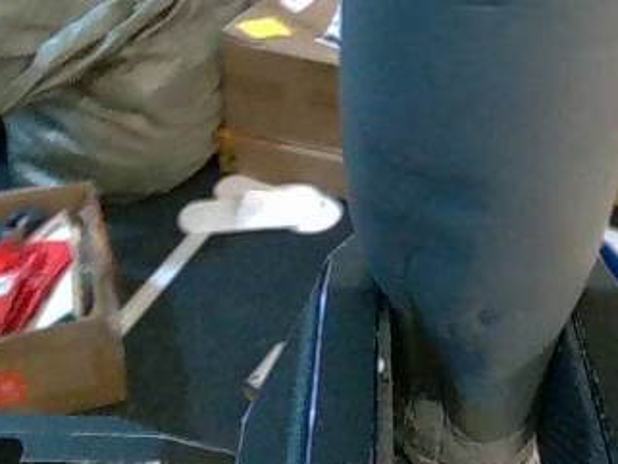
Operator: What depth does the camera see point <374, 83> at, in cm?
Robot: 6.1 cm
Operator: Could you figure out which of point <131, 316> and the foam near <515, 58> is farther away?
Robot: point <131, 316>
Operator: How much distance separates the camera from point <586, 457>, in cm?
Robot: 7.1 cm
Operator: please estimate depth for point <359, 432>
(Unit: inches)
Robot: 2.7 in
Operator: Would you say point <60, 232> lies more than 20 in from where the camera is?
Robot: yes
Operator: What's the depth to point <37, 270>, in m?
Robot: 1.170 m
